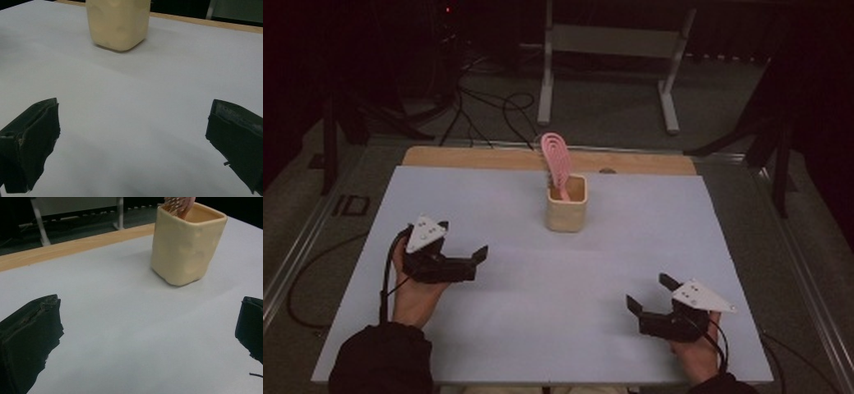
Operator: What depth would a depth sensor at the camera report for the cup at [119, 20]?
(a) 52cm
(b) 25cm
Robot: (b) 25cm
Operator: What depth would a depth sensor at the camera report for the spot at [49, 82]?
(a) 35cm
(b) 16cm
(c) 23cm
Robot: (c) 23cm
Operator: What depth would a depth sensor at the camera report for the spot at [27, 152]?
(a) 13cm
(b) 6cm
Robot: (b) 6cm
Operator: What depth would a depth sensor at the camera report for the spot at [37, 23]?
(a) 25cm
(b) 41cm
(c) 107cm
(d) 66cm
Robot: (b) 41cm
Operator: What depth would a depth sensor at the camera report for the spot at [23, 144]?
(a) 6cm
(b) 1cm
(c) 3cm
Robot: (a) 6cm
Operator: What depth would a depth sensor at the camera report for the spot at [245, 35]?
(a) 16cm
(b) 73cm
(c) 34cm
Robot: (c) 34cm
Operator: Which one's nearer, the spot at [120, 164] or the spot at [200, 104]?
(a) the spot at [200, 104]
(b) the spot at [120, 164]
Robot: (b) the spot at [120, 164]
